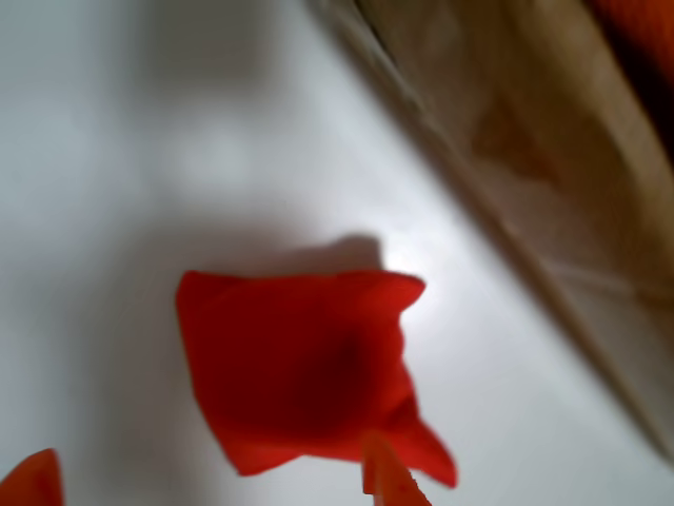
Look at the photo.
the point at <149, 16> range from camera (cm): 10.4
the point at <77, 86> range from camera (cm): 10.9
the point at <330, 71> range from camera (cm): 11.3
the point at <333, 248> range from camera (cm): 12.9
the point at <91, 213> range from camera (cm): 12.0
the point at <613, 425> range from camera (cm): 15.9
